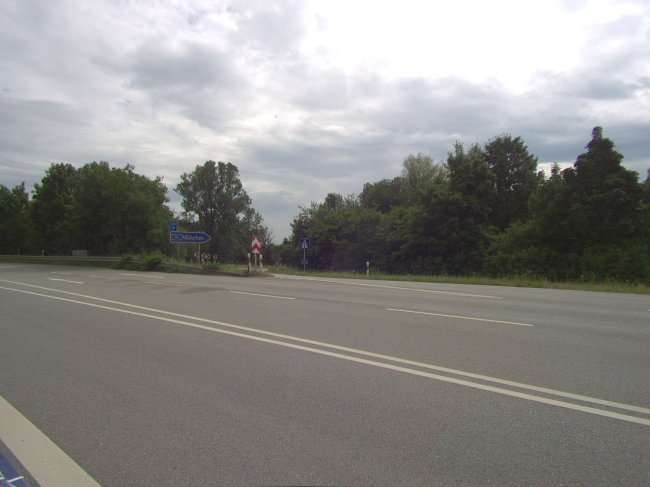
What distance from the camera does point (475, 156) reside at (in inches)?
1445

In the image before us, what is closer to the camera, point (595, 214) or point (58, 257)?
point (595, 214)

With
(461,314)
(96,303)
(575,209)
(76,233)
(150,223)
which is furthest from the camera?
(76,233)

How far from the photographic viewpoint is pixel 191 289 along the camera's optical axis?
553 inches

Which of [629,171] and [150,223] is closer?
[629,171]

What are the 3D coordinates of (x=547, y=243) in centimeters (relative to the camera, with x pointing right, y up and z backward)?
(1331, 2, -2503)

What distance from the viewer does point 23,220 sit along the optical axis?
148 ft

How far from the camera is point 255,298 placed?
11559 mm

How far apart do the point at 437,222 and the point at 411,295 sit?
1866cm

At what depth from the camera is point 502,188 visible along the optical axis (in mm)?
34649

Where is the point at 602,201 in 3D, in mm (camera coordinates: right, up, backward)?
(14470, 2131, -21950)

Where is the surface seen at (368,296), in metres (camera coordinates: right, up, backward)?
(1.24, -1.48, -11.76)

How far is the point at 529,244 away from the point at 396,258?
10.2 meters

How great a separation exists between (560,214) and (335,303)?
19.8m

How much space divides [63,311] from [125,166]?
24.8m

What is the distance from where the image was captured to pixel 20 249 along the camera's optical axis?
45624mm

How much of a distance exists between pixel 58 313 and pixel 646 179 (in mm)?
27889

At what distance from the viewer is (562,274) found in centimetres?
2308

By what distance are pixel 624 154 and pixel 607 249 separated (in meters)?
5.16

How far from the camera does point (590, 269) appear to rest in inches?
866

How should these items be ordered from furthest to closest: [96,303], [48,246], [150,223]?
1. [48,246]
2. [150,223]
3. [96,303]

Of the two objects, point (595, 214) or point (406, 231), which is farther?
point (406, 231)

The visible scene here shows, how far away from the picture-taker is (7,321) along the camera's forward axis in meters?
7.86
